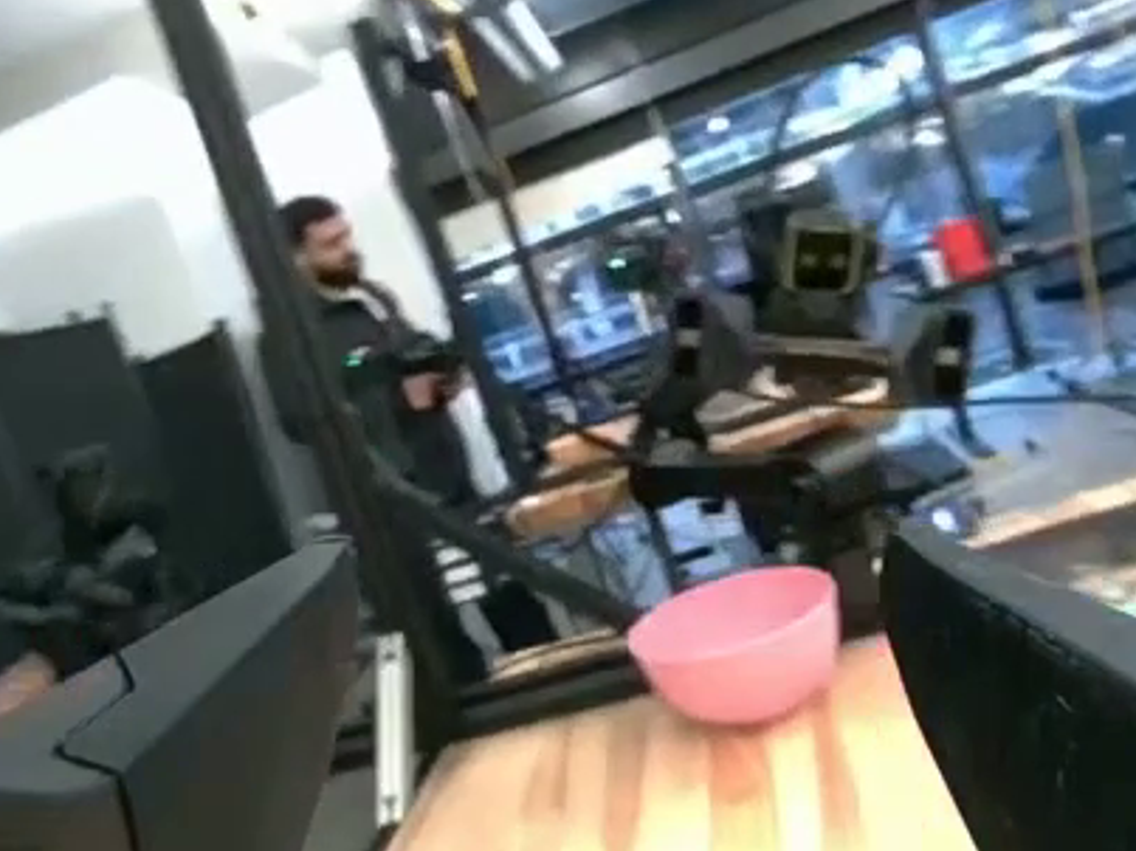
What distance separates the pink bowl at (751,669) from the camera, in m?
0.589 meters.
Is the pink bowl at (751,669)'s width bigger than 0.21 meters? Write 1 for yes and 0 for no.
0
